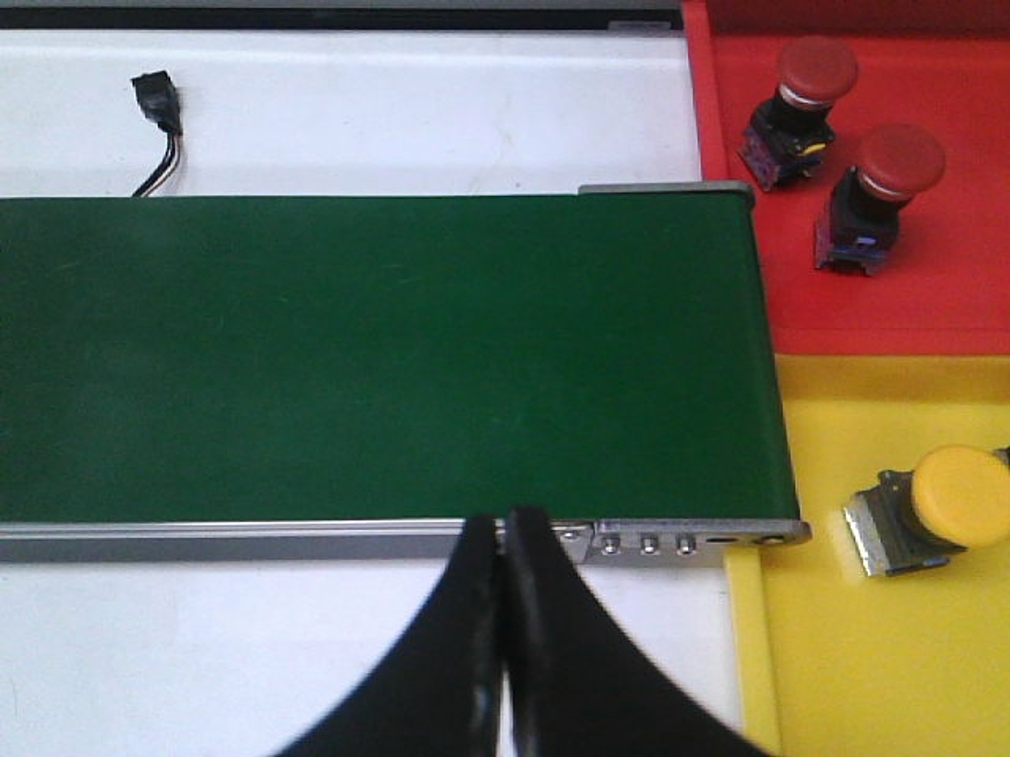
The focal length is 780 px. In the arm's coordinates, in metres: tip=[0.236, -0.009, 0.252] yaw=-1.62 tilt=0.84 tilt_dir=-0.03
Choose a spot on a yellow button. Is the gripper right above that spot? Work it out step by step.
Yellow button: at (958, 481)
Going straight down, the gripper lands at: (535, 700)
Gap right in the picture ≈ 0.157 m
Gap up in the picture ≈ 0.065 m
Picture right, in the arm's axes = (cos(yaw), sin(yaw)) = (cos(-1.62), sin(-1.62)) = (-0.049, -0.999)
Picture up, in the arm's axes = (-sin(yaw), cos(yaw)) = (0.999, -0.049)
Move = gap right · picture right + gap up · picture up = 0.157 · (-0.049, -0.999) + 0.065 · (0.999, -0.049) = (0.057, -0.160) m
Target = tip + move = (0.236, -0.009) + (0.057, -0.160) = (0.293, -0.169) m
Distance to move = √(0.057² + (-0.160)²) = 0.170 m
Lined up (within 0.02 m)? 0.170 ≥ 0.02, so no
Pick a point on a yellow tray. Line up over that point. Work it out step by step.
Yellow tray: at (860, 666)
Going straight down, the gripper lands at: (535, 700)
Gap right in the picture ≈ 0.137 m
Gap up in the picture ≈ 0.011 m
Picture right, in the arm's axes = (cos(yaw), sin(yaw)) = (cos(-1.62), sin(-1.62)) = (-0.049, -0.999)
Picture up, in the arm's axes = (-sin(yaw), cos(yaw)) = (0.999, -0.049)
Move = gap right · picture right + gap up · picture up = 0.137 · (-0.049, -0.999) + 0.011 · (0.999, -0.049) = (0.004, -0.137) m
Target = tip + move = (0.236, -0.009) + (0.004, -0.137) = (0.240, -0.146) m
Distance to move = √(0.004² + (-0.137)²) = 0.137 m
Lined up before the move (within 0.02 m)? 0.137 ≥ 0.02, so no
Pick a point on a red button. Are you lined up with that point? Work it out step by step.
Red button: at (818, 70)
Going straight down, the gripper lands at: (535, 700)
Gap right in the picture ≈ 0.145 m
Gap up in the picture ≈ 0.265 m
Picture right, in the arm's axes = (cos(yaw), sin(yaw)) = (cos(-1.62), sin(-1.62)) = (-0.049, -0.999)
Picture up, in the arm's axes = (-sin(yaw), cos(yaw)) = (0.999, -0.049)
Move = gap right · picture right + gap up · picture up = 0.145 · (-0.049, -0.999) + 0.265 · (0.999, -0.049) = (0.258, -0.158) m
Target = tip + move = (0.236, -0.009) + (0.258, -0.158) = (0.494, -0.167) m
Distance to move = √(0.258² + (-0.158)²) = 0.303 m
Lined up (within 0.02 m)? 0.303 ≥ 0.02, so no
